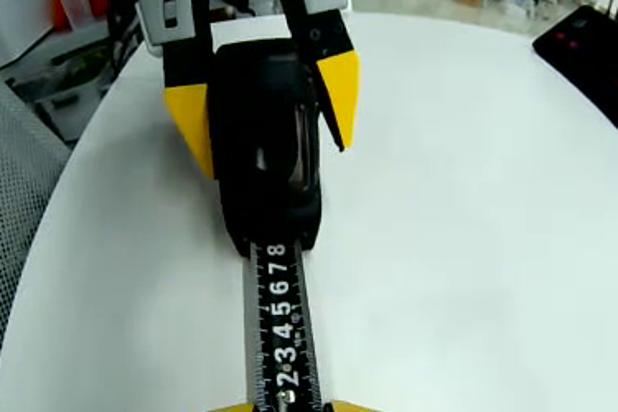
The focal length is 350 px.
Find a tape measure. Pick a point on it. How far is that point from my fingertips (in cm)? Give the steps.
Where the fingertips would meet: pixel (300, 391), depth: about 12.5 cm
Tape measure: pixel (285, 389), depth: about 11.7 cm
Ahead = object depth - fingertip depth = 11.7 - 12.5 = -0.8 cm
Right of the fingertips: about -0.5 cm
Down from the fingertips: about -0.5 cm
Total distance = sqrt(ahead^2 + right^2 + down^2) = sqrt((-0.8)^2 + (-0.5)^2 + (-0.5)^2) = 1.1 cm
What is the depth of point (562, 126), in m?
0.250
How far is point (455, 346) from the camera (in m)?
0.138
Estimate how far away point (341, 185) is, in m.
0.201
